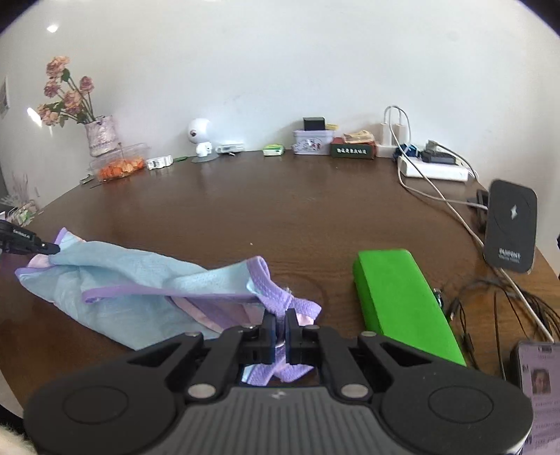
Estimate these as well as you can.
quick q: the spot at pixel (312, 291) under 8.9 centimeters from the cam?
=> no
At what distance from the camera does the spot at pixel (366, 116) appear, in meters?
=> 0.584 meters
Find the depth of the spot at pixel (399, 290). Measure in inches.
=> 6.4 inches
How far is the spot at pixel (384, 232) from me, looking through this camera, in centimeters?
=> 28.3 centimeters
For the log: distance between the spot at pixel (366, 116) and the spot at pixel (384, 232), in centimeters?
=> 46.3 centimeters
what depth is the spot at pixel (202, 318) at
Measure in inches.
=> 7.1 inches
